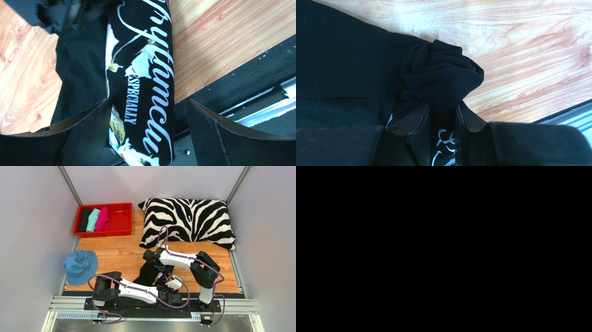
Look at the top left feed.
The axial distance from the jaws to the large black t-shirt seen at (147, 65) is 2 centimetres.
